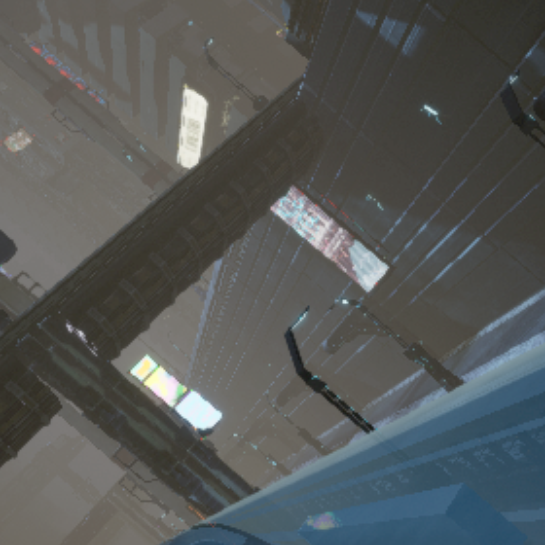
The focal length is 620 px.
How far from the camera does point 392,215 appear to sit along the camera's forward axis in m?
26.0

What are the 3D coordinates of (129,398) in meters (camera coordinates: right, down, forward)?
(-4.32, 3.94, 19.41)

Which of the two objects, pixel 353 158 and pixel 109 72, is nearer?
pixel 353 158

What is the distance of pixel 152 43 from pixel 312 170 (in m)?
28.4

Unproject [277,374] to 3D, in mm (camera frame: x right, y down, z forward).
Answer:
(541, 8226, 48882)

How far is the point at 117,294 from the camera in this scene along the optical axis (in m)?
20.3

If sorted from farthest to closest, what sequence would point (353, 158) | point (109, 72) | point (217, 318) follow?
point (109, 72) > point (217, 318) > point (353, 158)

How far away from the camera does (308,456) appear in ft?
156

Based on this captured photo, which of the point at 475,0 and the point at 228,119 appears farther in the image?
the point at 228,119

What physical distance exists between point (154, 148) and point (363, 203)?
57.3 m

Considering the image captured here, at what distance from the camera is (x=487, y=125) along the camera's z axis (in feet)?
64.2

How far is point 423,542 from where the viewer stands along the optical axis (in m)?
2.04

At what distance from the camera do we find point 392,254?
2738cm

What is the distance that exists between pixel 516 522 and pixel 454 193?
13.8m

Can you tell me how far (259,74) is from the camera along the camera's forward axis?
167ft

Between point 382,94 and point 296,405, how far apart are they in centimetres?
3291

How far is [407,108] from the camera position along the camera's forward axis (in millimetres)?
21642

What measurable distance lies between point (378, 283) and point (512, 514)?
1683cm

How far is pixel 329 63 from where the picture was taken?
73.9 feet

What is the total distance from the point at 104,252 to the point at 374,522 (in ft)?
62.1

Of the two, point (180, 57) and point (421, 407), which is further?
point (180, 57)

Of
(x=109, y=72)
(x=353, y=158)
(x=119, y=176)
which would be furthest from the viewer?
(x=119, y=176)

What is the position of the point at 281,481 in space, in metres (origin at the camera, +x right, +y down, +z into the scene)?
(0.85, 17.61, 50.72)
